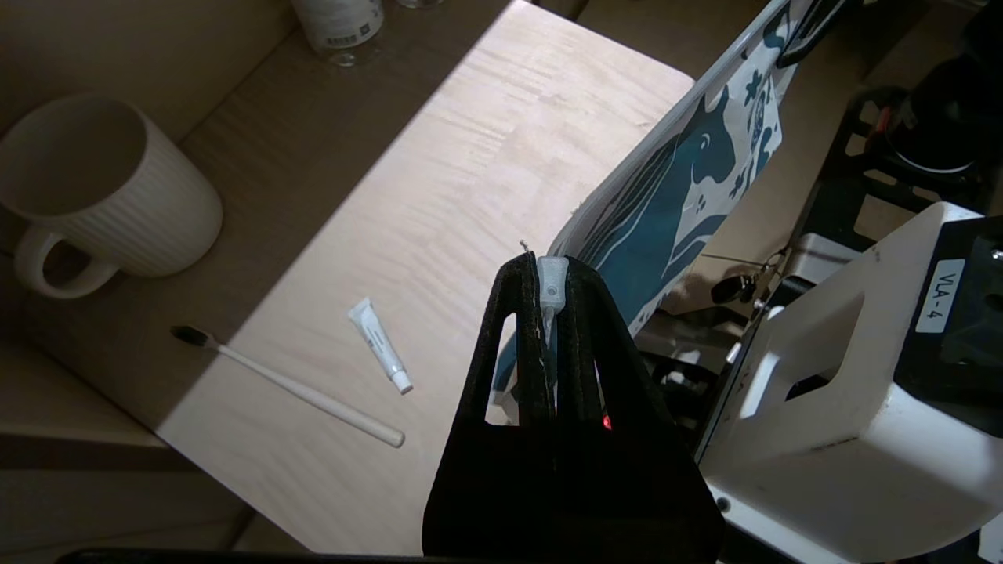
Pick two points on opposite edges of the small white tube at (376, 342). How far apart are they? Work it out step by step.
Actual size ≈ 7.4 cm
Endpoints: (357, 303), (402, 394)
Size in the image = √((402 − 357)² + (394 − 303)²) = 102 px
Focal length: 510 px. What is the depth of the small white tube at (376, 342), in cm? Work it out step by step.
Depth = focal length × actual size ÷ size in the image = 510 × 7.4 ÷ 102 = 37.0 cm
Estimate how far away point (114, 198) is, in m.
0.296
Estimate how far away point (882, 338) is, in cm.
24.8
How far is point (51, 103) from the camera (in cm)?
31.4
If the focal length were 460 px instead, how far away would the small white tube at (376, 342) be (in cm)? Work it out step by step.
Depth = focal length × actual size ÷ size in the image = 460 × 7.4 ÷ 102 = 33.4 cm
